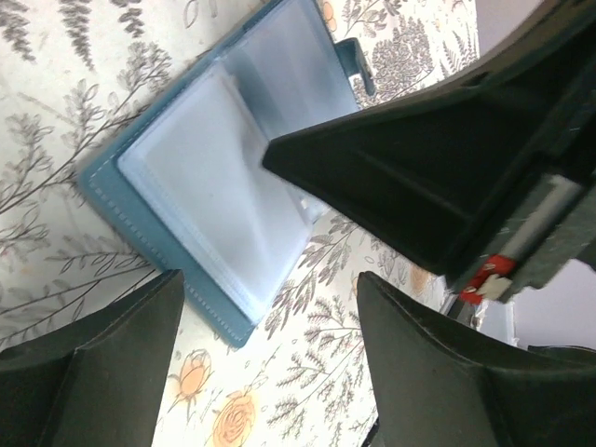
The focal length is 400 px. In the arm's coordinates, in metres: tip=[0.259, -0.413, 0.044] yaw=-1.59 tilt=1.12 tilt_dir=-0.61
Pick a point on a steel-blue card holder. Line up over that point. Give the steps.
Steel-blue card holder: pixel (290, 69)
Where the gripper would land: (224, 271)
Gap right in the image: about 0.039 m
Gap up in the image: about 0.093 m
Image right, in the arm's axes = (cos(yaw), sin(yaw)) = (cos(-1.59), sin(-1.59)) = (-0.019, -1.000)
Image up, in the arm's axes = (-sin(yaw), cos(yaw)) = (1.000, -0.019)
Move = gap right * image right + gap up * image up = 0.039 * (-0.019, -1.000) + 0.093 * (1.000, -0.019) = (0.092, -0.041) m
Target = tip + move = (0.259, -0.413) + (0.092, -0.041) = (0.351, -0.454) m
Distance to move = sqrt(0.092^2 + (-0.041)^2) = 0.101 m
Lined up already (within 0.02 m)? 0.101 >= 0.02, so no
